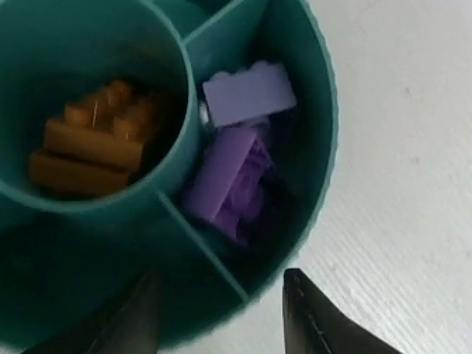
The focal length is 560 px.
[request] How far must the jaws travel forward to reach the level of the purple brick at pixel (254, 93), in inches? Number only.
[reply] 2.7
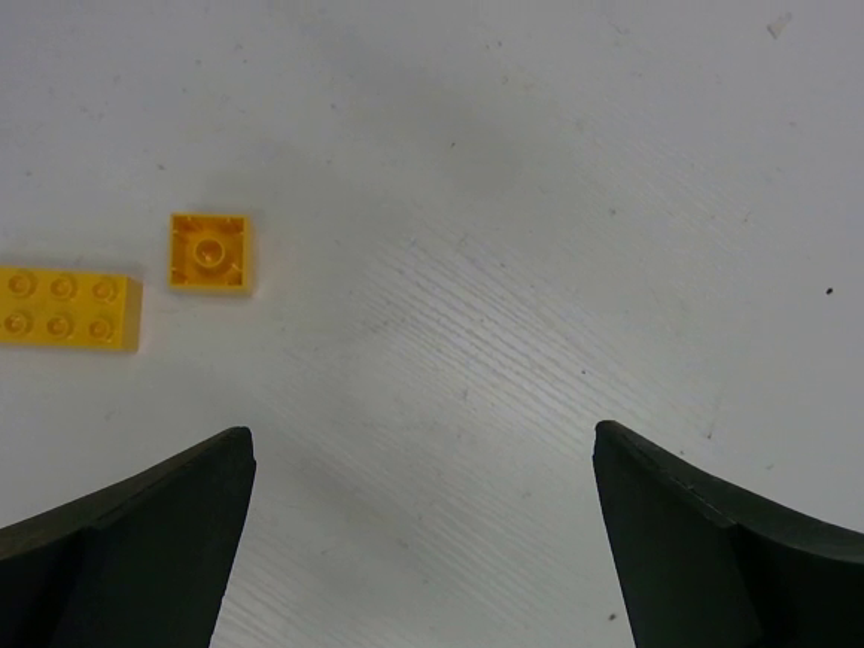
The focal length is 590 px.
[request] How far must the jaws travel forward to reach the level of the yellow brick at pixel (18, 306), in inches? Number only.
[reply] 3.6
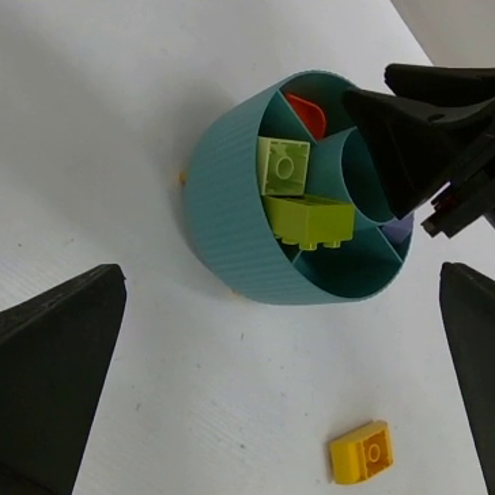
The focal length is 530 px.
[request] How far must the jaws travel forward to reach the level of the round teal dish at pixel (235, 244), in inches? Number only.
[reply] 4.0
